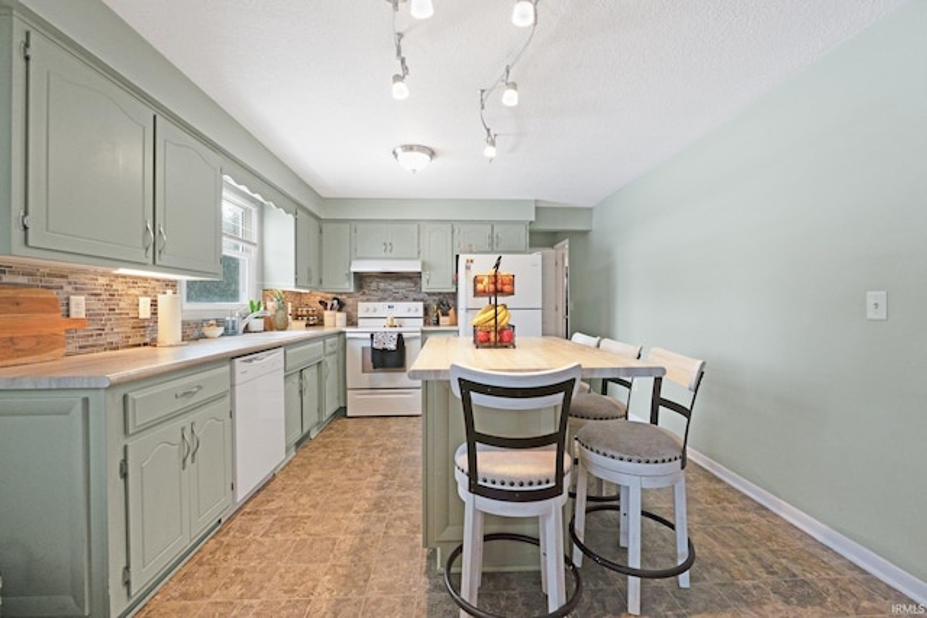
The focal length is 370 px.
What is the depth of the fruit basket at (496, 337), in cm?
199.5
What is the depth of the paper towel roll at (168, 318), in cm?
207.2
